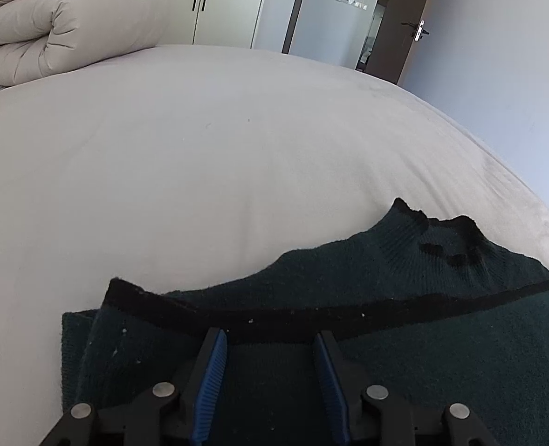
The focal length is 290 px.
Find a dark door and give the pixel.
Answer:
[412, 20]

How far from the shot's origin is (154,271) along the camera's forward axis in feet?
0.439

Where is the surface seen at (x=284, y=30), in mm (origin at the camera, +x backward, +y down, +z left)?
(-2031, -1638, -88)

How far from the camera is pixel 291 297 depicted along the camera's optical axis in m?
0.126

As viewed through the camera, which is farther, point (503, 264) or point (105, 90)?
point (105, 90)

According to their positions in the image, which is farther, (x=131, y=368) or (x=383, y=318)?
(x=383, y=318)

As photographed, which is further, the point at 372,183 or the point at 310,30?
the point at 310,30

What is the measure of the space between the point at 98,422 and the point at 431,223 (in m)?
0.252

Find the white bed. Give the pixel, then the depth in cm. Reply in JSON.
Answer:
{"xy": [174, 174], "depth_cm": 20.3}

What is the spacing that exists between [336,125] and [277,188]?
0.675ft

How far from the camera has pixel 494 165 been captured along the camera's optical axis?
50.7 cm

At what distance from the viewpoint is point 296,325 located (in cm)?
11.5

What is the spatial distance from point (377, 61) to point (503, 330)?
247.0 cm

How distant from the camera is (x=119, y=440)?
0.051 metres

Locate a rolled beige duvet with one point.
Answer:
(58,29)

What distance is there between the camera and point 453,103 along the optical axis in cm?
151.0

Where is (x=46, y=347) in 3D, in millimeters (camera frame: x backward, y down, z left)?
(-87, 50, 101)

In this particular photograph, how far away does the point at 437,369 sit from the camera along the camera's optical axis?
0.361 feet

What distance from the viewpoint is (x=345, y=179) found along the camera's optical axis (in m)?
0.248

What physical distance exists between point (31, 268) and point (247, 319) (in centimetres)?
12.4

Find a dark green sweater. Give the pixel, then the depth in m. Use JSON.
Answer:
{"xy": [454, 360], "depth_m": 0.115}
